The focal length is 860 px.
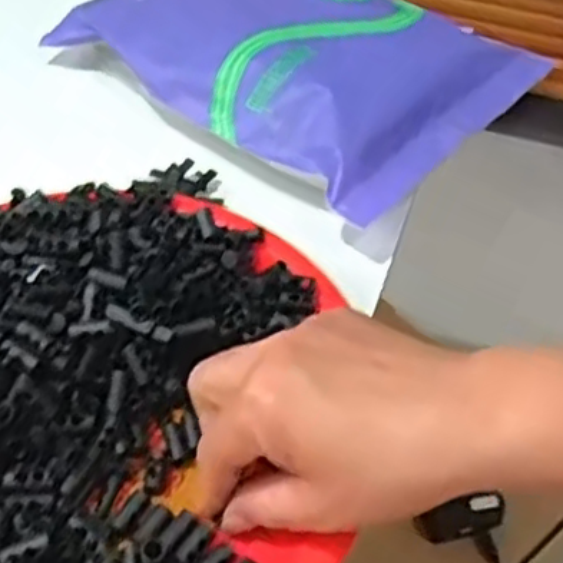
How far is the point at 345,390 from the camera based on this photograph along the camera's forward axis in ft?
1.008

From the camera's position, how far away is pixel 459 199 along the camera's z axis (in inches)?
57.54

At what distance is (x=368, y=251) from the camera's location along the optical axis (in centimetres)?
48.9

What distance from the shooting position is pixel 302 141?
1.644 ft

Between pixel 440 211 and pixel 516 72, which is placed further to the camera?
pixel 440 211

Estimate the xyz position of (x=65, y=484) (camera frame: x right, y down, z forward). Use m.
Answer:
(-0.087, 0.081, 0.364)

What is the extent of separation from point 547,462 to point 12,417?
209 millimetres

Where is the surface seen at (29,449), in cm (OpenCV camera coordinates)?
(-10.2, 6.7, 36.3)

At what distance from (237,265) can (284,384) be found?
0.127 meters

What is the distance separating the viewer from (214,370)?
35.1cm

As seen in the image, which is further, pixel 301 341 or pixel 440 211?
pixel 440 211

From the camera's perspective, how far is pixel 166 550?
0.351 metres

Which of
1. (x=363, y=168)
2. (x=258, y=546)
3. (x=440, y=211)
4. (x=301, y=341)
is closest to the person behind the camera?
(x=301, y=341)

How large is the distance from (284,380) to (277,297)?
0.114m

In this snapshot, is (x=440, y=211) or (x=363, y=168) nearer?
(x=363, y=168)

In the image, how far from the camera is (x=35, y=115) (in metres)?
0.758

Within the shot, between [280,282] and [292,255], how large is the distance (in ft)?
0.098

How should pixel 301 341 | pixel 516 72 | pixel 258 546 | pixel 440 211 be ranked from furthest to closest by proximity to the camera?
pixel 440 211
pixel 516 72
pixel 258 546
pixel 301 341

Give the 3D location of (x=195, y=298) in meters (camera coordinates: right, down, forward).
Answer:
(-0.040, 0.007, 0.406)

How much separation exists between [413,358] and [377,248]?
17.6cm

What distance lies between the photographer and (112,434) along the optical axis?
374mm

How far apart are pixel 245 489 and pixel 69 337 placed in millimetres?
102

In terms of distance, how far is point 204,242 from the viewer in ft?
1.391
